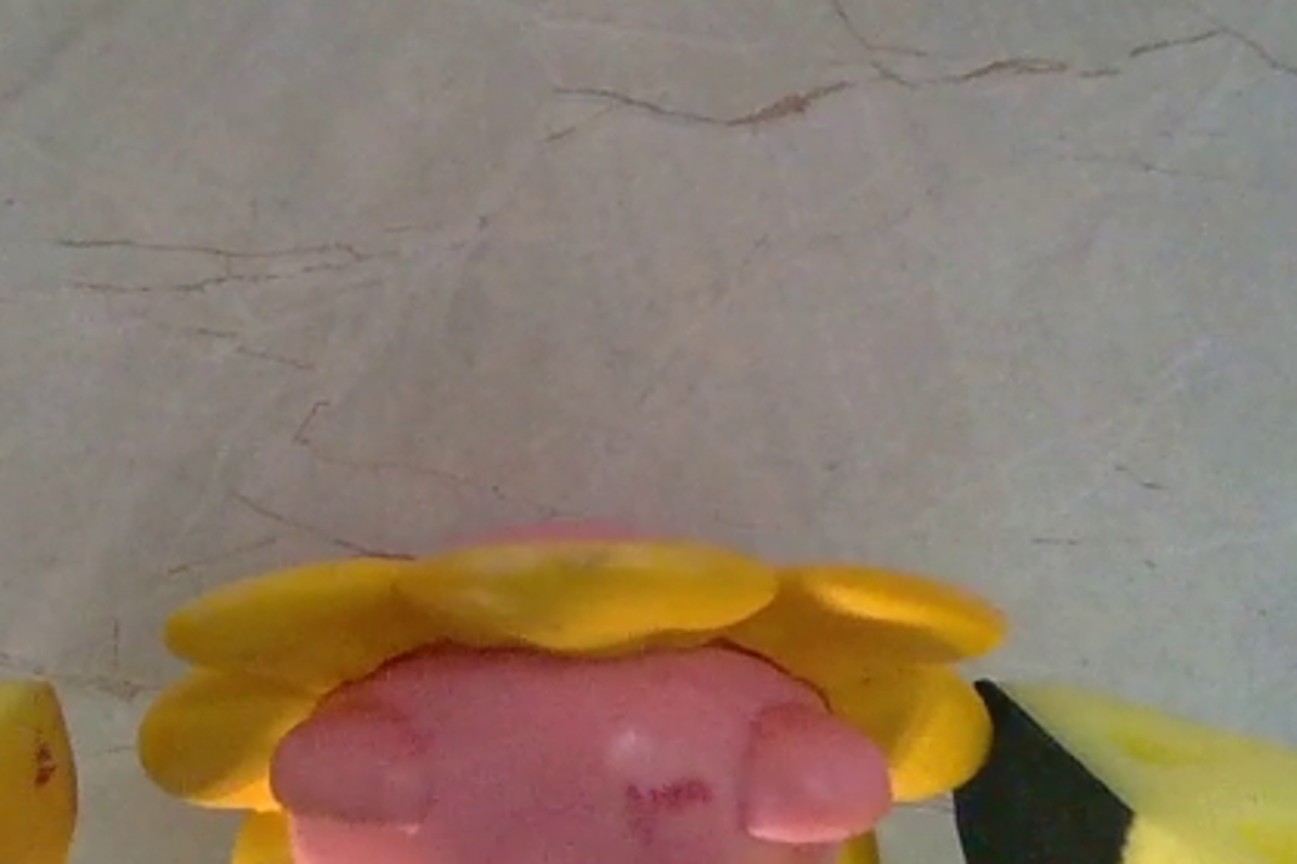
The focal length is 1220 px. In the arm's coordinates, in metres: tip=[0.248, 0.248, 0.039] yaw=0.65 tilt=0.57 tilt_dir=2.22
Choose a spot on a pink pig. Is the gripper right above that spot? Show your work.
Pink pig: pixel (537, 828)
Where the gripper would land: (519, 747)
Error right in the picture: about 0.001 m
Error up in the picture: about 0.001 m
Picture right, in the arm's axes = (cos(yaw), sin(yaw)) = (cos(0.65), sin(0.65)) = (0.796, 0.605)
Picture up, in the arm's axes = (-sin(yaw), cos(yaw)) = (-0.605, 0.796)
Move = error right * picture right + error up * picture up = 0.001 * (0.796, 0.605) + 0.001 * (-0.605, 0.796) = (0.000, 0.001) m
Goal = tip + move = (0.248, 0.248) + (0.000, 0.001) = (0.248, 0.249) m
Length of the move = sqrt(0.000^2 + 0.001^2) = 0.001 m
Lined up (within 0.02 m)? 0.001 < 0.02, so yes
